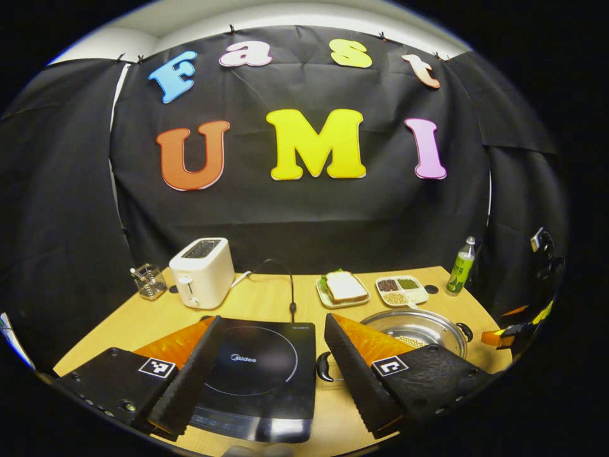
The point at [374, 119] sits 63.6 centimetres from the camera.
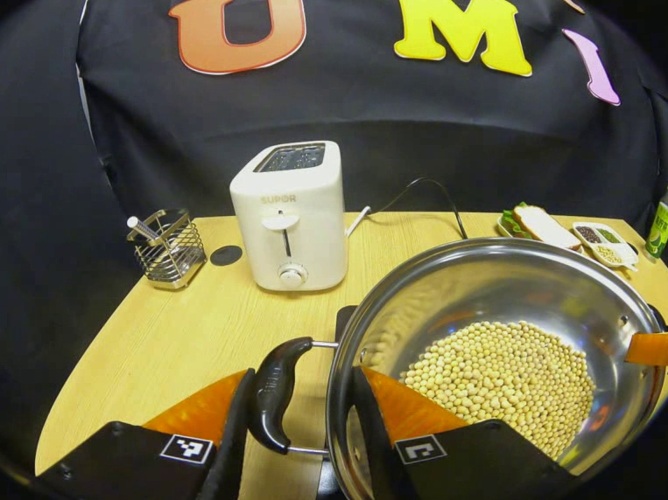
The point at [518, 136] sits 48.2 centimetres from the camera.
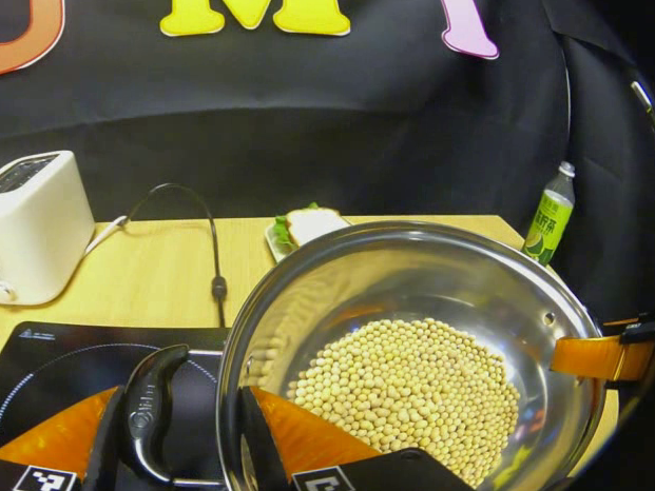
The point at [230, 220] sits 53.8 centimetres from the camera.
